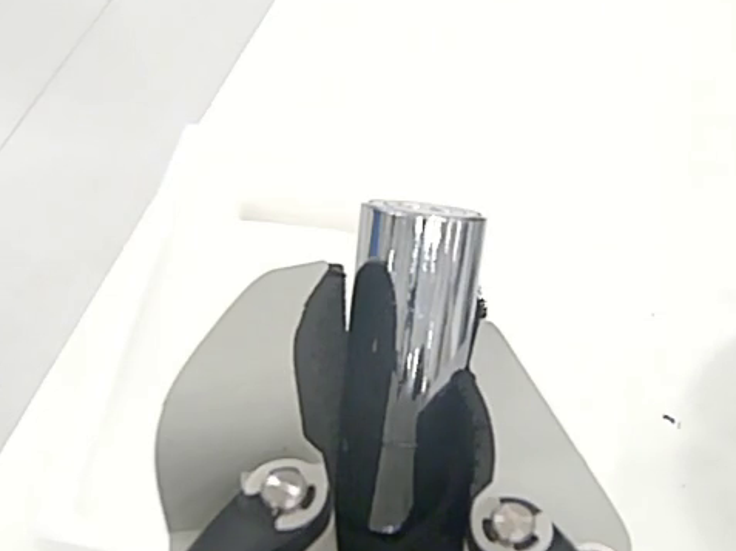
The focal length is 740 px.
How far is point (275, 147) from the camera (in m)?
0.53
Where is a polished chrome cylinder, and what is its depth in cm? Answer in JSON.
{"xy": [426, 247], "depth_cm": 11.6}
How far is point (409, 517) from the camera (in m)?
0.12
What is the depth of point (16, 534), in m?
0.41
